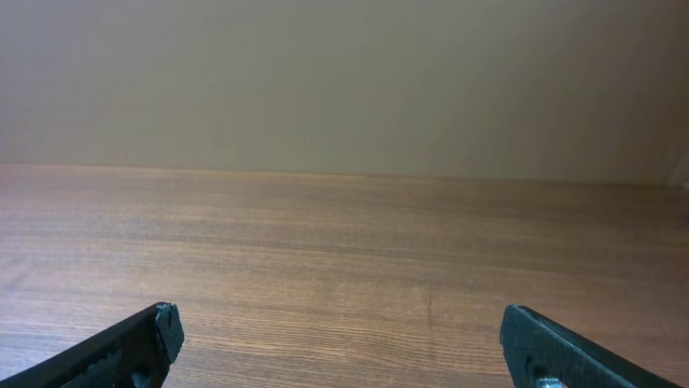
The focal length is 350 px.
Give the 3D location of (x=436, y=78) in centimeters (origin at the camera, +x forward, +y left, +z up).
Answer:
(53.5, -14.6, 17.6)

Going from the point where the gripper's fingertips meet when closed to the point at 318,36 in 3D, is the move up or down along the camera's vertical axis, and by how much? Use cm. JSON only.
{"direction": "up", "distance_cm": 26.8}

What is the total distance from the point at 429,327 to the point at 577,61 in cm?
45.1

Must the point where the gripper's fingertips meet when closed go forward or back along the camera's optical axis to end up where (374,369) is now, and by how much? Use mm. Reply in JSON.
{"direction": "forward", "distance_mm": 189}

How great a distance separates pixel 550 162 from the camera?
0.59m

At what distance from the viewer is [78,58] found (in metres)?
0.57

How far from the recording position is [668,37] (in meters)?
0.48

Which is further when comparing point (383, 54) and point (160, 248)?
point (383, 54)

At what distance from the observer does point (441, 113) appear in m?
0.56

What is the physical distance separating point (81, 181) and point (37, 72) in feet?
0.65

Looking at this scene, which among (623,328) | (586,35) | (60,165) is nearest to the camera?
(623,328)

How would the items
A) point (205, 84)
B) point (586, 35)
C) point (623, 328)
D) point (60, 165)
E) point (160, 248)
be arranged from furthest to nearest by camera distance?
point (60, 165), point (205, 84), point (586, 35), point (160, 248), point (623, 328)

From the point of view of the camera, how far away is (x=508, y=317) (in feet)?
0.31

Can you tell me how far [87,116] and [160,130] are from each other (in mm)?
134

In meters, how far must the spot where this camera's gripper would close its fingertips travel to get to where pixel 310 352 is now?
0.23

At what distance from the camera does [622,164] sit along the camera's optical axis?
577 millimetres

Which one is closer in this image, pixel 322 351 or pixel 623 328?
pixel 322 351

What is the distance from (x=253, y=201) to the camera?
53.7cm

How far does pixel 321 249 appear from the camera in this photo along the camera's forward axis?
1.401 ft

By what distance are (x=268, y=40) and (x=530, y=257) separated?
0.47 meters

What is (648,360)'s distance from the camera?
0.29 meters

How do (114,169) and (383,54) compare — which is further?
(114,169)

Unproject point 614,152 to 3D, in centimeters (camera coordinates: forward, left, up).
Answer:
(56.8, -44.8, 6.6)

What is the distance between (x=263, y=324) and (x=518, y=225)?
35.8 cm

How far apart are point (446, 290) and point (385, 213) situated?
16.4 centimetres

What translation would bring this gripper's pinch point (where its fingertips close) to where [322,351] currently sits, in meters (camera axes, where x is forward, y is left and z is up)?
(0.203, 0.016, -0.101)

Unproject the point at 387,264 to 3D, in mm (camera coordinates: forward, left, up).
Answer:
(402, -53, -82)
